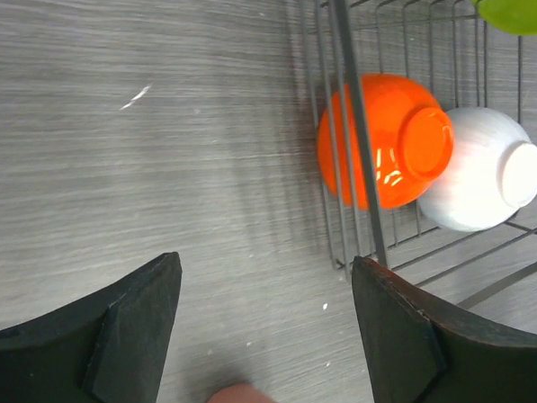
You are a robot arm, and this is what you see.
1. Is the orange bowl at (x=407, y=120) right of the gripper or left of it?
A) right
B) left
A)
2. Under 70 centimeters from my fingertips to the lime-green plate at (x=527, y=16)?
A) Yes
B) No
A)
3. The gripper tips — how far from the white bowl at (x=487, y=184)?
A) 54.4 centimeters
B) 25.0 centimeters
B)
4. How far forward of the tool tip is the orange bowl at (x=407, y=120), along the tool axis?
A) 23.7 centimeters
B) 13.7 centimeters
B)
